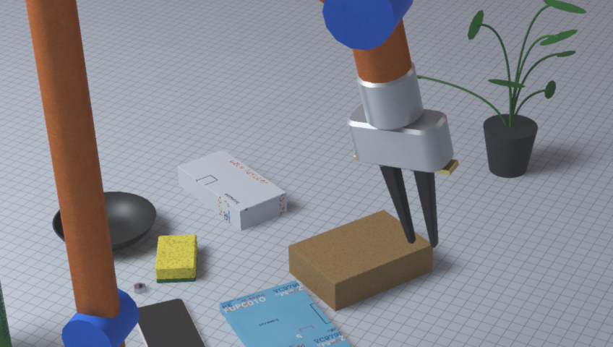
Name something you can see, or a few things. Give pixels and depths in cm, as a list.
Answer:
- sponge (176, 259): 180.8 cm

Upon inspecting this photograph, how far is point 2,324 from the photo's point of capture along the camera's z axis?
5.393 feet

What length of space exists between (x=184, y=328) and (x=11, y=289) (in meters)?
0.28

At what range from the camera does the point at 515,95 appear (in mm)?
1993

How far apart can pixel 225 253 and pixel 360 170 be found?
0.32 meters

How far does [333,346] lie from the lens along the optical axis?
5.385 ft

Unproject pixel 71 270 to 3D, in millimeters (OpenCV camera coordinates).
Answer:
(-263, 108, 1385)

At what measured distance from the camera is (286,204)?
195.6 centimetres

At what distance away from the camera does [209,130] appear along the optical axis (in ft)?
7.26

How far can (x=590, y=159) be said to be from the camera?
2.09 metres

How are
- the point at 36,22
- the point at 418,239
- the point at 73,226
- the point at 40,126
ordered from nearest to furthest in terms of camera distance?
the point at 36,22, the point at 73,226, the point at 418,239, the point at 40,126

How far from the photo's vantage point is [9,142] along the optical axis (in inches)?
86.39

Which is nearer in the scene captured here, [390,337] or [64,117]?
[64,117]

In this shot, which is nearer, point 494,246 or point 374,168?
point 494,246

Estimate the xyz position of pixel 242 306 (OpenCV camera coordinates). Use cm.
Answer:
(-8.9, 18.4, 172.5)

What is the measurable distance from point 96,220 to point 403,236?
1.934 feet

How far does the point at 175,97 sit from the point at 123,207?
0.43 metres

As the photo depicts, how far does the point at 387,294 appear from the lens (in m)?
1.76
